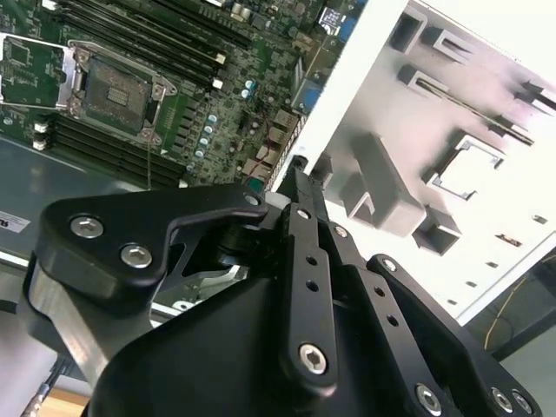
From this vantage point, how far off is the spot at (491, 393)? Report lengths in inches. Roughly 3.0 inches.
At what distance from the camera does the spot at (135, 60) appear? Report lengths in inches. Around 12.3 inches.
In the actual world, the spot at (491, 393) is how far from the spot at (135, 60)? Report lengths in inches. About 13.6 inches apart.
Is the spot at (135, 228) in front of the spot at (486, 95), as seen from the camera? Yes
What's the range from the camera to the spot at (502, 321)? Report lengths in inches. About 65.9 inches.
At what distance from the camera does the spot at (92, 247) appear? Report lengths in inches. 2.7 inches.
